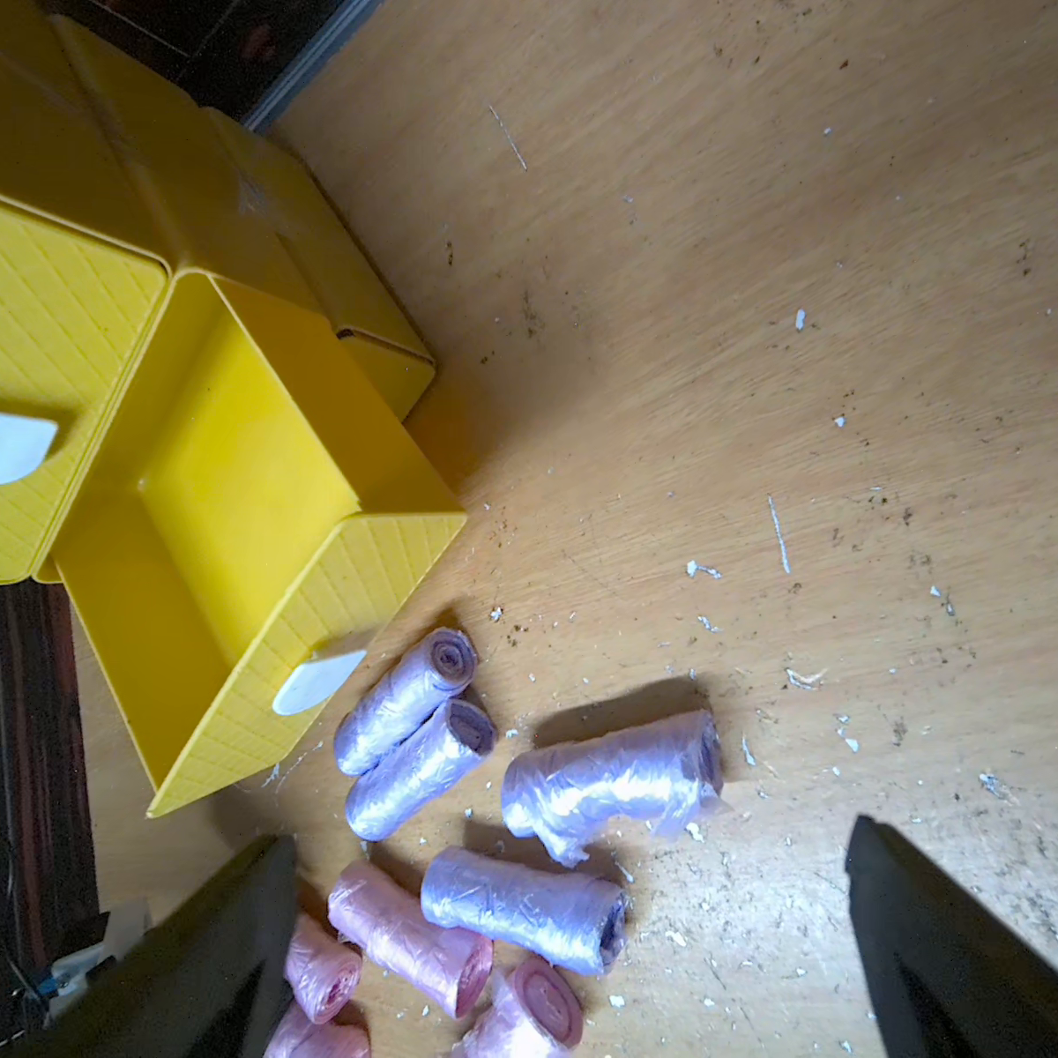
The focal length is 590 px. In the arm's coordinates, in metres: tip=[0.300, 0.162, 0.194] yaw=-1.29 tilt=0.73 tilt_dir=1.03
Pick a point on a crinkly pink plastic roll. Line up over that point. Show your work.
Crinkly pink plastic roll: pixel (532, 1023)
Going straight down, the gripper lands at: (790, 673)
Offset right in the picture ≈ -0.113 m
Offset up in the picture ≈ -0.162 m
Picture right, in the arm's axes = (cos(yaw), sin(yaw)) = (cos(-1.29), sin(-1.29)) = (0.277, -0.961)
Picture up, in the arm's axes = (-sin(yaw), cos(yaw)) = (0.961, 0.277)
Move = offset right × picture right + offset up × picture up = -0.113 × (0.277, -0.961) + (-0.162) × (0.961, 0.277) = (-0.187, 0.064) m
Goal = tip + move = (0.300, 0.162) + (-0.187, 0.064) = (0.113, 0.226) m
Length of the move = √((-0.187)² + 0.064²) = 0.198 m
Lined up before the move (within 0.02 m)? 0.198 ≥ 0.02, so no
